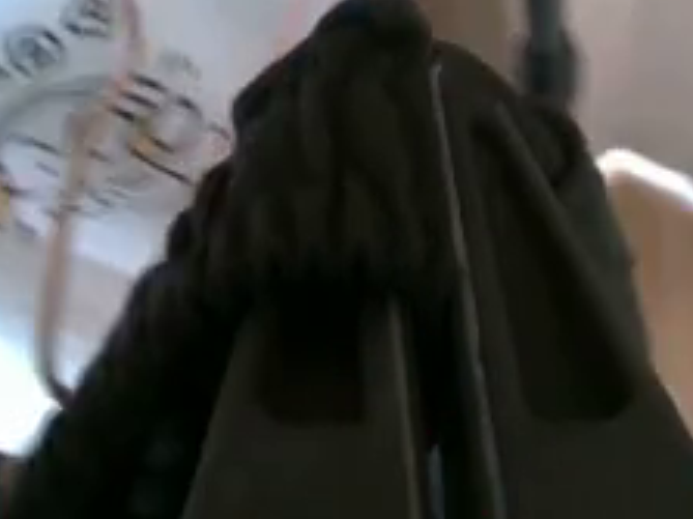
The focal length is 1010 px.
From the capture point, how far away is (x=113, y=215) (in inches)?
27.33

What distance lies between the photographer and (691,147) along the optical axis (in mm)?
1146

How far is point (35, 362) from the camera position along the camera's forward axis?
72.6cm

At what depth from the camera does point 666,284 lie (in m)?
1.291

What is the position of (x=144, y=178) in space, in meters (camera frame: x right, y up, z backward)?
(-0.133, 0.053, -0.663)

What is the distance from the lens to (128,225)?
708mm

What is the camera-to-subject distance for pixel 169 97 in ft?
2.063

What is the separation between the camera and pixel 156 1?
1.865 feet

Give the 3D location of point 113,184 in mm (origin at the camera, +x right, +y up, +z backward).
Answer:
(-152, 49, -656)

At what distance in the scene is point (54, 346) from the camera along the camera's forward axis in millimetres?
725

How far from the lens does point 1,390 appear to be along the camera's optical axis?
70.1 centimetres
